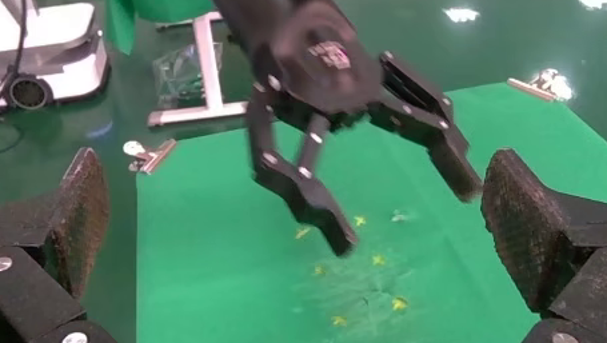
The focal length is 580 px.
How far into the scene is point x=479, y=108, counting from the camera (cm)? Point x=479, y=108 sits about 82.2 centimetres away.
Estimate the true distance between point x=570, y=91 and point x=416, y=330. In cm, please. It's about 176.2 centimetres.
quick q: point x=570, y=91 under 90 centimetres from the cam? nope
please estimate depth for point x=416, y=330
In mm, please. I'd say 544 millimetres.
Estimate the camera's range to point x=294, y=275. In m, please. About 0.600 metres from the camera.
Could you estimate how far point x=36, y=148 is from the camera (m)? The depth is 2.154 metres.
